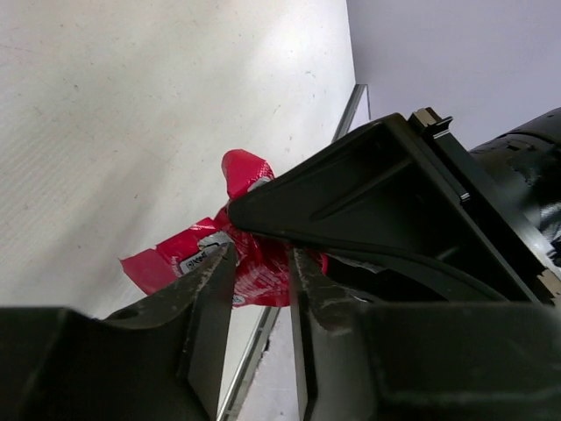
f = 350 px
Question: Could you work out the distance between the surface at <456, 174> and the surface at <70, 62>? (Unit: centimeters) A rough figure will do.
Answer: Approximately 19 centimeters

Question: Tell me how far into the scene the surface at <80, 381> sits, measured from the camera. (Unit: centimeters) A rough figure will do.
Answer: Approximately 4 centimeters

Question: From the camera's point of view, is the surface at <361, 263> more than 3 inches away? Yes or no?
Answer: Yes

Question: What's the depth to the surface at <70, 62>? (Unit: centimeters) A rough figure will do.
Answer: Approximately 17 centimeters

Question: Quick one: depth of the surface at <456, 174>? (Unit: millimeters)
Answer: Approximately 143 millimeters

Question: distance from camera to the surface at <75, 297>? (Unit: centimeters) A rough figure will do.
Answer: Approximately 18 centimeters

